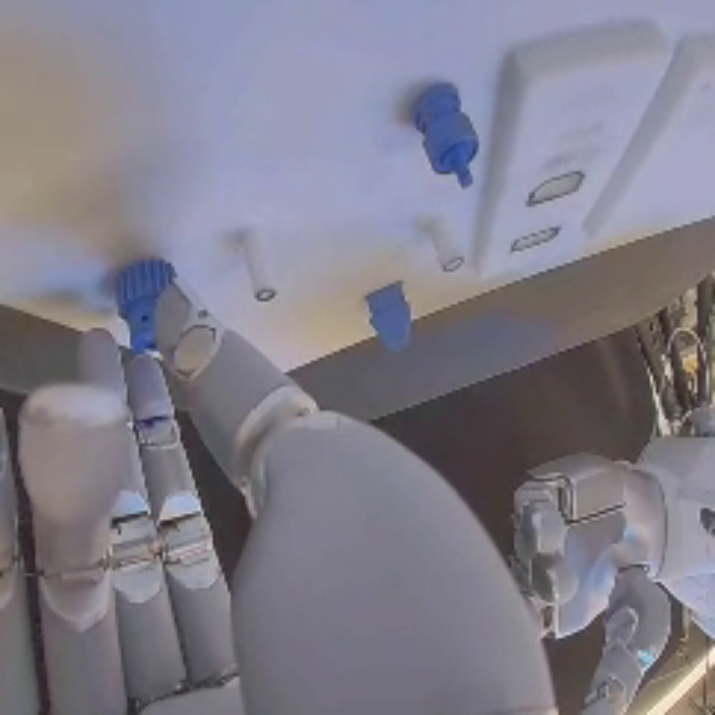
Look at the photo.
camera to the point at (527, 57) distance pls 0.096 m.
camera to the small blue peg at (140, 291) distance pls 0.112 m.
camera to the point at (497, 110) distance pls 0.114 m.
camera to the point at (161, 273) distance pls 0.116 m.
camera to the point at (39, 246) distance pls 0.089 m.
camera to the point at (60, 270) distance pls 0.101 m.
